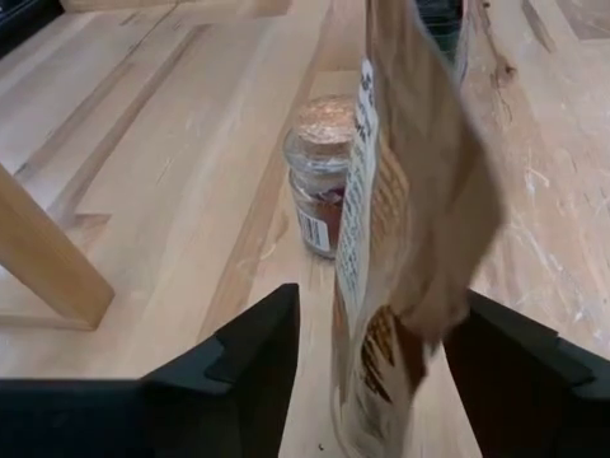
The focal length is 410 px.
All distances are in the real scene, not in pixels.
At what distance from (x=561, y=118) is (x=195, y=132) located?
21.1cm

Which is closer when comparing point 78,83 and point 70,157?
point 70,157

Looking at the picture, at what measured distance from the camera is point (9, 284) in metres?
0.184

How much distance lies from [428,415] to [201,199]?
0.485 feet

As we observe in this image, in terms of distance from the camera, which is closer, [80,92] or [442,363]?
[442,363]

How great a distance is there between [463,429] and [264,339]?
3.34 inches

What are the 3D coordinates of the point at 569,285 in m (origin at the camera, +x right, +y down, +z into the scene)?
(0.099, 0.021, 0.149)

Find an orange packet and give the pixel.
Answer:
[400, 218]

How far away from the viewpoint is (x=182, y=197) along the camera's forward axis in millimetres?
218

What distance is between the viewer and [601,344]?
0.435ft

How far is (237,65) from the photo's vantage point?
0.317 metres

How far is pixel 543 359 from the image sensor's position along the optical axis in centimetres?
6.2

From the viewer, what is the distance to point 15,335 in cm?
17.3

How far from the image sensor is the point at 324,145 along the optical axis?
13.9 centimetres

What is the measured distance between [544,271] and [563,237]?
0.021 metres

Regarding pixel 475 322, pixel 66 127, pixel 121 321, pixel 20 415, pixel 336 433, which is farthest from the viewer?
pixel 66 127

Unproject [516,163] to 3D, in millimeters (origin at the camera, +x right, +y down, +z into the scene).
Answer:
(104, -32, 198)

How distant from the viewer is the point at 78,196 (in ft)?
0.764
